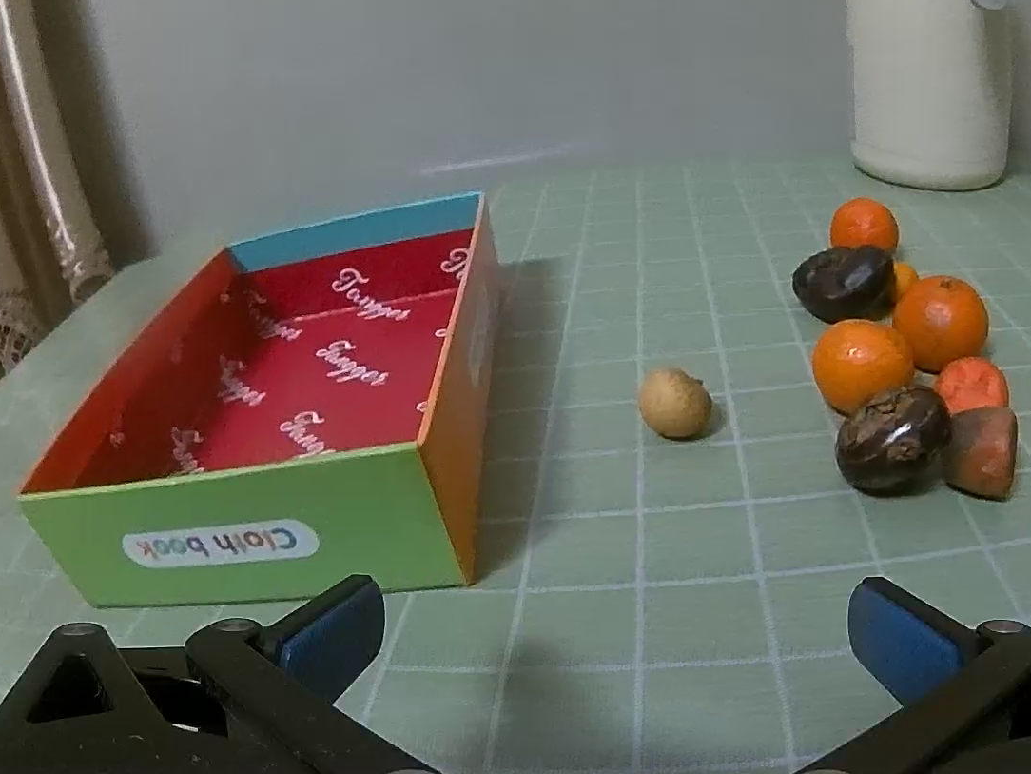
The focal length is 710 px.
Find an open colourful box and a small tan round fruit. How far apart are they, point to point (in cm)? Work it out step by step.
Open colourful box: pixel (287, 497), depth ≈ 19.7 cm
Small tan round fruit: pixel (674, 402), depth ≈ 26.7 cm
Difference in the image plane ≈ 12.4 cm
Depth difference = 26.7 − 19.7 = 7.0 cm
Total distance = √(difference in the image plane² + depth difference²) = √(12.4² + 7.0²) = 14.2 cm
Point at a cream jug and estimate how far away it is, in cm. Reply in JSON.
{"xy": [929, 21], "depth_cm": 40.7}
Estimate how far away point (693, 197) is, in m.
0.513
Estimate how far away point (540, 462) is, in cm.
27.9
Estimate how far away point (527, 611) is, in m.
0.216
